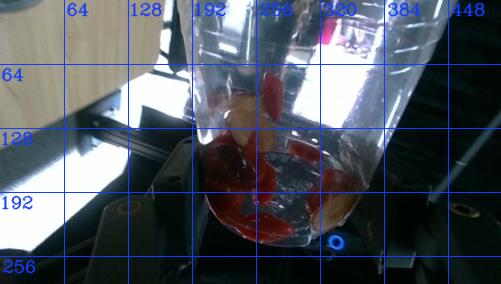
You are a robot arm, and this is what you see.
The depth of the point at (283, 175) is 7.4 cm.
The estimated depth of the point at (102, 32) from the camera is 32.1 cm.
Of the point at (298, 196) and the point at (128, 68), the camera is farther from the point at (128, 68).
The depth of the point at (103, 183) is 140.3 cm.
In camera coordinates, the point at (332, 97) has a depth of 6.4 cm.
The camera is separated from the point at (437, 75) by 143.2 cm.
